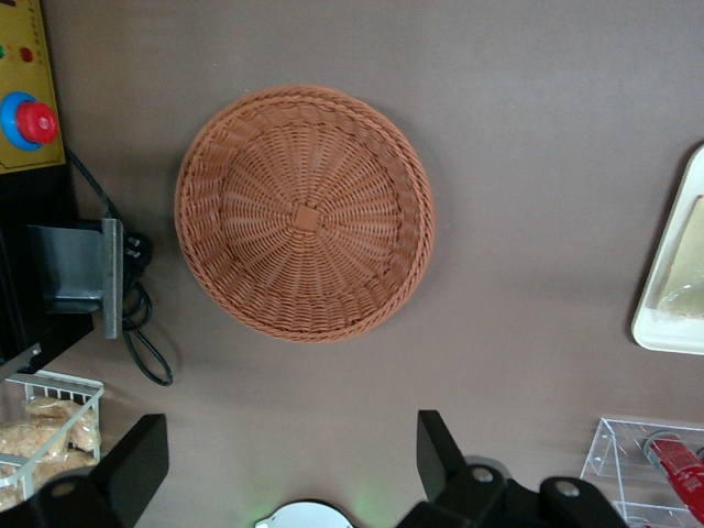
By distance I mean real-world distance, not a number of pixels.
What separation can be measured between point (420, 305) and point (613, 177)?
0.27 meters

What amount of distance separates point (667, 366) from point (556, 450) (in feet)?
0.63

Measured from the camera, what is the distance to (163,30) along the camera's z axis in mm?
467

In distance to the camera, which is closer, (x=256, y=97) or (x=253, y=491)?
(x=256, y=97)

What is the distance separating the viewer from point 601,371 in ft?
1.90

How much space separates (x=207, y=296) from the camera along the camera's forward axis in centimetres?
57.9

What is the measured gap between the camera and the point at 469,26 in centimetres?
44.5

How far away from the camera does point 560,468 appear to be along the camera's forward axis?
640 mm

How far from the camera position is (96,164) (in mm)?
525

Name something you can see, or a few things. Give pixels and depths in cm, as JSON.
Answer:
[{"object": "basket", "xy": [306, 213], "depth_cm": 51.4}, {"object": "tray", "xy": [677, 314], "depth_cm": 53.8}]

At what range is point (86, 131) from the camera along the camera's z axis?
1.680ft

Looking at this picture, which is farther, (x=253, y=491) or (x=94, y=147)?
(x=253, y=491)

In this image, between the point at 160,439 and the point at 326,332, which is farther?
the point at 326,332

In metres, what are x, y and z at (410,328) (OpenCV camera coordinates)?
(0.075, 0.079, 0.574)

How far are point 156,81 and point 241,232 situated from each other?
0.20 m

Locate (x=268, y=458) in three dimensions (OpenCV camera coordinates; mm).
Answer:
(-136, 298, 672)

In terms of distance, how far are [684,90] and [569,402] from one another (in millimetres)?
407

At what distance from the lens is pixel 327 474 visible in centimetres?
67.6
